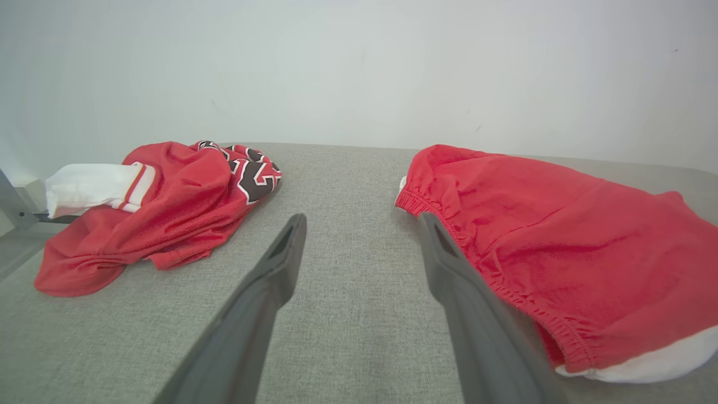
Input: I'm trying to tell which is farther from the camera, the surface at x=146, y=223 or the surface at x=128, y=188.
Output: The surface at x=128, y=188
Input: Which is nearer in depth, the surface at x=390, y=367 or the surface at x=551, y=217?
Output: The surface at x=390, y=367
Input: What's the distance to the surface at x=290, y=51 from the camera position? Use mm.
Output: 529 millimetres
Input: Measure the surface at x=128, y=188 to the surface at x=390, y=367, straight line. Use mm.
Output: 281 millimetres
Input: Calculate the distance from the surface at x=146, y=223 to the surface at x=290, y=51. Use mm.
Output: 462 millimetres
